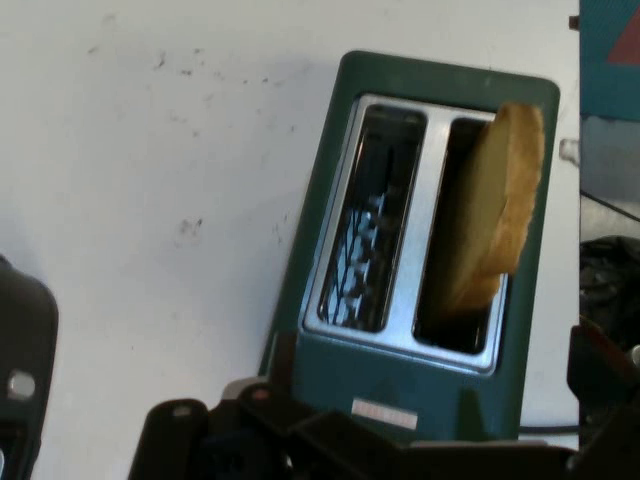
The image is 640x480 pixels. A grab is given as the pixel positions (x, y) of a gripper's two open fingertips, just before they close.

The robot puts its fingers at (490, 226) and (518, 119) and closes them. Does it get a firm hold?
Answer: No

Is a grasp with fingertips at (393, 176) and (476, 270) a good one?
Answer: No

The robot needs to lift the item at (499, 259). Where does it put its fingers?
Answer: [[459, 189], [548, 206]]

